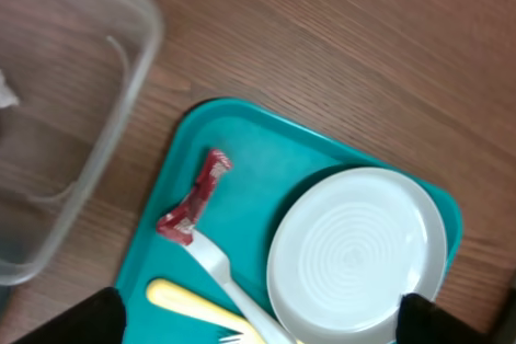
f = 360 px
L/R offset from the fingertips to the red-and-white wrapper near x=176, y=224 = left 0.070 meters
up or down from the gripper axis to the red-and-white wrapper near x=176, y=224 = down
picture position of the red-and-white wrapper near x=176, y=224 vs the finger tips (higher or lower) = higher
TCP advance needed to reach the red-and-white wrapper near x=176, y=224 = 0.178 meters
